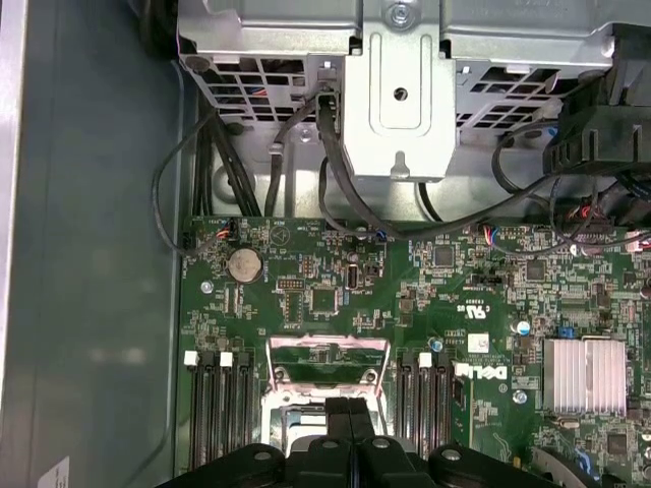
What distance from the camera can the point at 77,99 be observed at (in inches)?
5.69

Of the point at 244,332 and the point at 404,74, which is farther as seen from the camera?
the point at 244,332

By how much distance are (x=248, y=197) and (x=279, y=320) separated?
8.1 cm

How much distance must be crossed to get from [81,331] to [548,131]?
11.33 inches

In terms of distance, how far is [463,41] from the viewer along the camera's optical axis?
17.6 centimetres

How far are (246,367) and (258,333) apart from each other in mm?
22

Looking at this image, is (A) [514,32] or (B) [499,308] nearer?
(A) [514,32]

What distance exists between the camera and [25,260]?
0.119 metres

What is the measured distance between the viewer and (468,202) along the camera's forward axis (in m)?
0.267

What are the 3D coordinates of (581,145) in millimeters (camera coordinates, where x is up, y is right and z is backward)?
(46, 117, -181)

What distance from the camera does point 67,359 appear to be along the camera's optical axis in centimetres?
14.2

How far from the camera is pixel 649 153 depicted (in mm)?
179

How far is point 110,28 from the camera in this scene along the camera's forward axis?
0.164 m

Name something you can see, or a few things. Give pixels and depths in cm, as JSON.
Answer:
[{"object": "raised socket load plate", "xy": [326, 354], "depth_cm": 24.8}]

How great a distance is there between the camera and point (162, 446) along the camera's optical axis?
0.230m

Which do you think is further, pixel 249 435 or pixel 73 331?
pixel 249 435

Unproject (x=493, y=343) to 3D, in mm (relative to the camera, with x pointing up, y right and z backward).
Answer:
(-59, 106, -249)

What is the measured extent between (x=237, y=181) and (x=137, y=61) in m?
0.091
